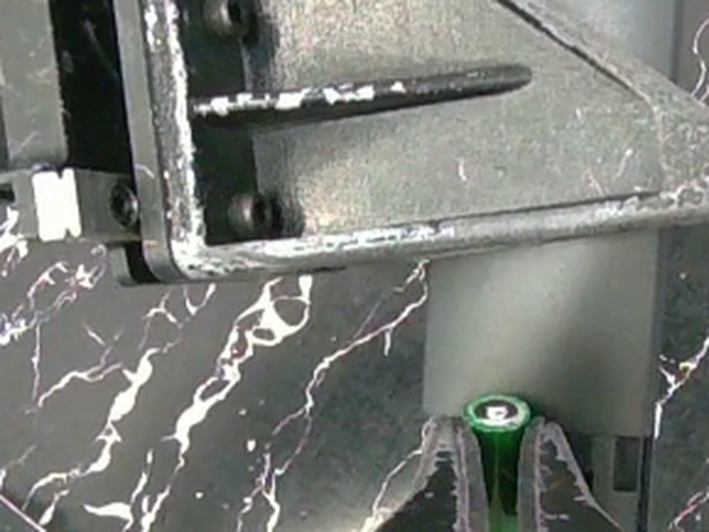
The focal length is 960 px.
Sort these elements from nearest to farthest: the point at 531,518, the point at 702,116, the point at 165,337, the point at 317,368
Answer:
the point at 531,518 → the point at 702,116 → the point at 317,368 → the point at 165,337

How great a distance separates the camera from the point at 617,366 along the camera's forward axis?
5.64 inches

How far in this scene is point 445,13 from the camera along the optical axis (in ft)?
0.476

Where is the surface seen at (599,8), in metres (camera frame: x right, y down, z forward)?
(0.037, -0.039, 0.143)

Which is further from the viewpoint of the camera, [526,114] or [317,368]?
[317,368]

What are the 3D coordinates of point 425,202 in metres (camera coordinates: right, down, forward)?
(0.011, -0.010, 0.147)

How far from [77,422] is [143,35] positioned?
0.332m

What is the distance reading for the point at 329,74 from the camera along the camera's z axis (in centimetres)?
15.2

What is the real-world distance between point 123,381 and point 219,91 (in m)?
0.317

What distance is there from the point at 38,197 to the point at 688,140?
91 mm

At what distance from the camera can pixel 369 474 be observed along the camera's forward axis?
39.4cm

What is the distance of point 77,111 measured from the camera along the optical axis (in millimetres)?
149

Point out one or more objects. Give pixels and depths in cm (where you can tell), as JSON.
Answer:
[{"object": "remote control", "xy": [538, 324], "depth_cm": 14.7}, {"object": "thin green battery", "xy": [501, 525]}]

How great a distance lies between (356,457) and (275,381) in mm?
51

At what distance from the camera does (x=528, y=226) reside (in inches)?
5.46

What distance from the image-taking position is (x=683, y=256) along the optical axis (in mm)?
379

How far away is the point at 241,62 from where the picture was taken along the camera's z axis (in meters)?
0.156

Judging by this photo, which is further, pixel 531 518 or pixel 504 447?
pixel 504 447
